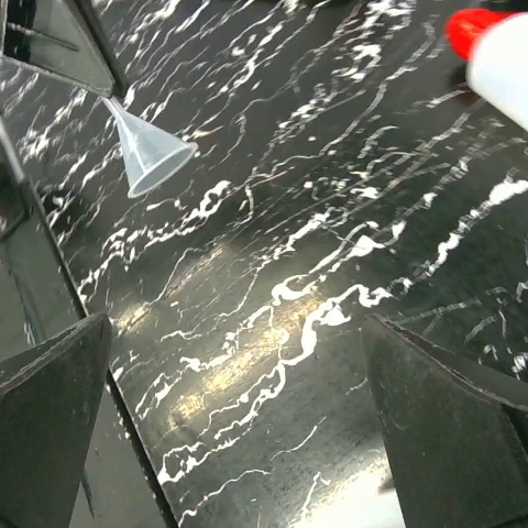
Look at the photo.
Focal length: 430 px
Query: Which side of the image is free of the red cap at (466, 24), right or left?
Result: left
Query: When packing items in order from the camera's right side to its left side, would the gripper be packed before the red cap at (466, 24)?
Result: no
